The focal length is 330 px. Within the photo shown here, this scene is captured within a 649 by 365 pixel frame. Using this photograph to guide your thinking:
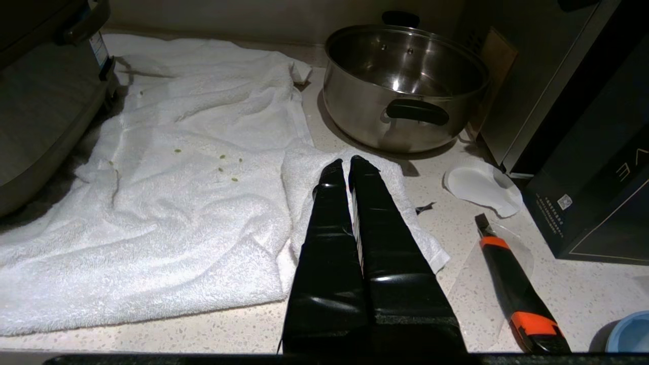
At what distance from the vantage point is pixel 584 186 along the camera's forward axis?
0.38 metres

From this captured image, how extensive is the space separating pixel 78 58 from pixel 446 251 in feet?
1.63

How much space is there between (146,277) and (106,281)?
0.04 metres

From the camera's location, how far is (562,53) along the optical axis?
14.56 inches

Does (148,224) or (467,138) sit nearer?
(148,224)

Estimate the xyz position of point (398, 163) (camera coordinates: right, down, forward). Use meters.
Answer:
(0.111, -0.031, 0.494)

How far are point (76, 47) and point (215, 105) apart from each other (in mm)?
191

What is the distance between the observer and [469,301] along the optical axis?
34.2cm

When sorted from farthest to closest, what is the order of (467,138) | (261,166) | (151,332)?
(467,138)
(261,166)
(151,332)

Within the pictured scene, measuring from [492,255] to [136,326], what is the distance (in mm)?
379

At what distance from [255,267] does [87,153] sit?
0.925ft

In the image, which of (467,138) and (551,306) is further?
(467,138)

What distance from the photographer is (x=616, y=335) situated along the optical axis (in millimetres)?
313

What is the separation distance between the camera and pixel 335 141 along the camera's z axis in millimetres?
516

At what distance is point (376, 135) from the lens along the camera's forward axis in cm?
47.7

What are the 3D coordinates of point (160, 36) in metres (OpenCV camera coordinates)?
(-0.340, -0.304, 0.667)

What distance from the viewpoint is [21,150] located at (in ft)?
1.03

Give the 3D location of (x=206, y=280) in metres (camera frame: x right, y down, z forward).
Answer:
(-0.116, 0.094, 0.318)

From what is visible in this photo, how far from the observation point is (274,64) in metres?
0.62

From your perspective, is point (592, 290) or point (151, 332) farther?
point (592, 290)

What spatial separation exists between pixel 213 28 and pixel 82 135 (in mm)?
374

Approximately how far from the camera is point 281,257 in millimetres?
347

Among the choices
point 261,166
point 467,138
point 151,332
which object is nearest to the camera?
point 151,332
